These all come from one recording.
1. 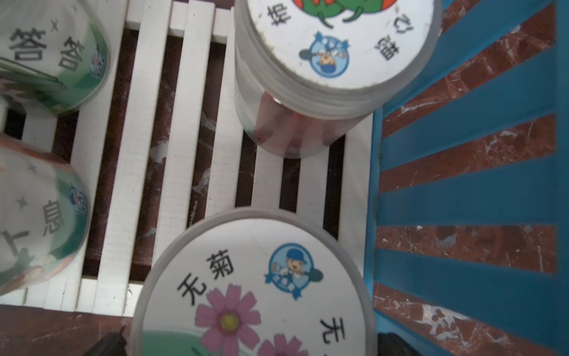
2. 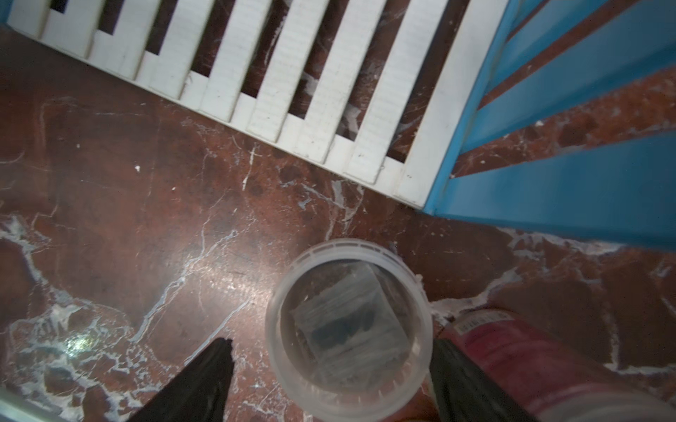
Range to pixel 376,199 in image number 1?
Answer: 0.193 meters.
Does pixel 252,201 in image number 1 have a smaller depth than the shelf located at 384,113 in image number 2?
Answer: No.
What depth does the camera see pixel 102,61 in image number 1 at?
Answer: 0.158 meters.
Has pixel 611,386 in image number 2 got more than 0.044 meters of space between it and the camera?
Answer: Yes.
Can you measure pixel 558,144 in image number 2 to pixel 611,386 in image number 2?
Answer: 0.126 meters.
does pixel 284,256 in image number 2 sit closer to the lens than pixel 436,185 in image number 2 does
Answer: No.
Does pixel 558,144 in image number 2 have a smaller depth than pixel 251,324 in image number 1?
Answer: No.
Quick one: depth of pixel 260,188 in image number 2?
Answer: 0.160 meters.
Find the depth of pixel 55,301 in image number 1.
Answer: 0.142 meters.
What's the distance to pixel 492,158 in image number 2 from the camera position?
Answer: 0.153 meters.
